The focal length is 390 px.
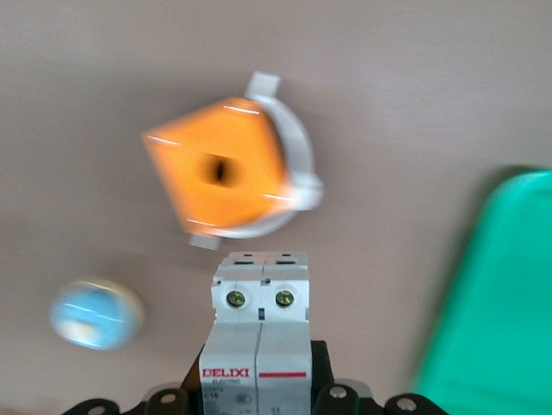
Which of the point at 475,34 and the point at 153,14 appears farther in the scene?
the point at 153,14

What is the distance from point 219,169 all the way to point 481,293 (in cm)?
25.4

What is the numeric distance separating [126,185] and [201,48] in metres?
0.136

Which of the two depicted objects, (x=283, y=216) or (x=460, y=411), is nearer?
(x=283, y=216)

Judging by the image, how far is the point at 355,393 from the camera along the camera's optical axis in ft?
0.372

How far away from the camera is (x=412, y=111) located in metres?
0.305

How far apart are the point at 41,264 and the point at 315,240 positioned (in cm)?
27.1

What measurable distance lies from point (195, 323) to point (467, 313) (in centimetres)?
25.2

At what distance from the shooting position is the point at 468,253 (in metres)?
0.328

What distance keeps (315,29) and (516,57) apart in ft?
0.500

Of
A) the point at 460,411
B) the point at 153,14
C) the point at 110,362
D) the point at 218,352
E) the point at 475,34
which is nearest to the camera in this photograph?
the point at 218,352

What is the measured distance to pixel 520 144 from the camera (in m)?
0.301

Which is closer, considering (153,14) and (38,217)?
(153,14)

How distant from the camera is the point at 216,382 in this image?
0.415 ft

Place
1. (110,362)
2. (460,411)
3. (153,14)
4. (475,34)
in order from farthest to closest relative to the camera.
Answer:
(110,362), (460,411), (153,14), (475,34)

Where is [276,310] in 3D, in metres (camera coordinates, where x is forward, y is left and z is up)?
(0.145, 0.000, -0.039)

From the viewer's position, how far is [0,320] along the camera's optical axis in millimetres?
409

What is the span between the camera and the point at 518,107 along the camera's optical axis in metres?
0.294

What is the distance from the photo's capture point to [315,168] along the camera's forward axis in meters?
0.327

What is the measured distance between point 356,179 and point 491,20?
0.152 meters

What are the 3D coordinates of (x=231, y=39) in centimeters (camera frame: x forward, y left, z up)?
(30.7, 3.5, 13.1)

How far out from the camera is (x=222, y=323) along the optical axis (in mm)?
146

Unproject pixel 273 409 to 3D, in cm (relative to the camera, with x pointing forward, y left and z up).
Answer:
(12.8, 0.1, -6.8)
